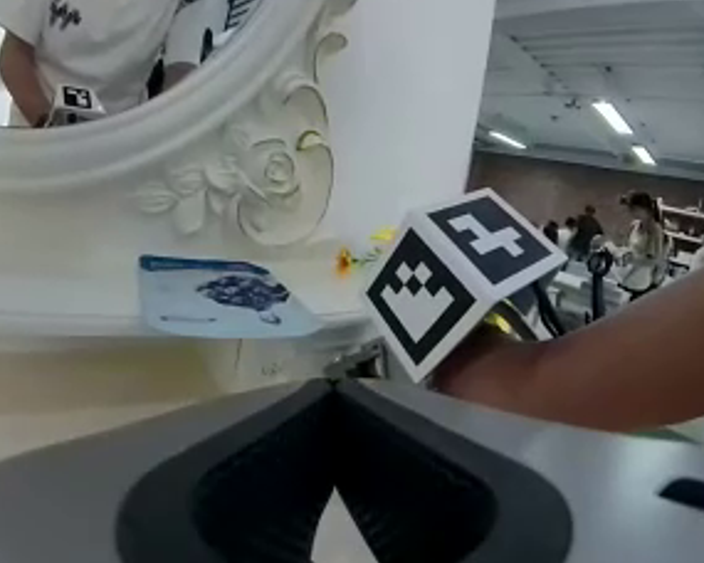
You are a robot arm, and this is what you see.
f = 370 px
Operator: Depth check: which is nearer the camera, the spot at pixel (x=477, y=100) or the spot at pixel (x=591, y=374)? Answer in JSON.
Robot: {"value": "spot at pixel (x=591, y=374)"}
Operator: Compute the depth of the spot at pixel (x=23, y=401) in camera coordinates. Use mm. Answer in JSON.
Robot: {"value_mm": 219}
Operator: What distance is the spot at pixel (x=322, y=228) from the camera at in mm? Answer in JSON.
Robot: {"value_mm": 436}
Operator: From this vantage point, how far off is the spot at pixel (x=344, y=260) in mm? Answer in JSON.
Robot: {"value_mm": 411}
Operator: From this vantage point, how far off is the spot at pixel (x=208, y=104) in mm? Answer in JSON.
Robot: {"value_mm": 283}
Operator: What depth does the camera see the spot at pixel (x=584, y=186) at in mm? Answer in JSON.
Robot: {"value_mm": 4643}
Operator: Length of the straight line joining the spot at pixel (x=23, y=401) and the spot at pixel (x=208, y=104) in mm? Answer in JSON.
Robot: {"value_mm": 278}
